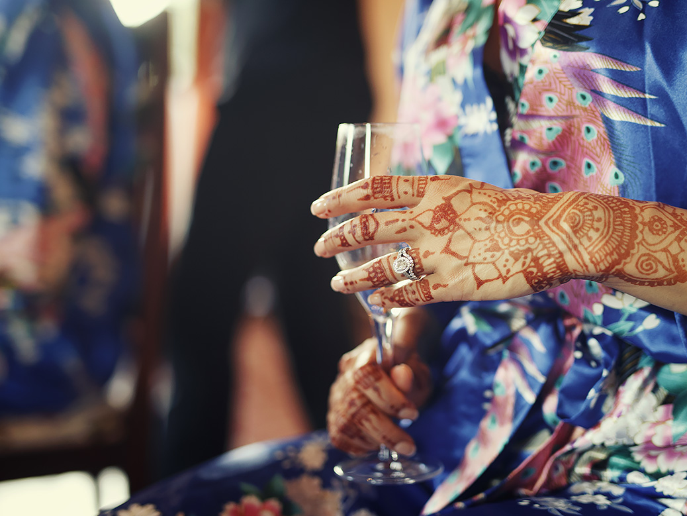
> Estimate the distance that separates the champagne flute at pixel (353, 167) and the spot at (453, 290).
approx. 10 centimeters
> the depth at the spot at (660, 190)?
approx. 47 centimeters
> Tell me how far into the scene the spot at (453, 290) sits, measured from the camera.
approx. 41 centimeters
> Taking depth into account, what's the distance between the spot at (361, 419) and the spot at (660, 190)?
approx. 25 centimeters
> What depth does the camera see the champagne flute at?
approx. 46 centimeters
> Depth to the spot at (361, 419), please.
approx. 54 centimeters
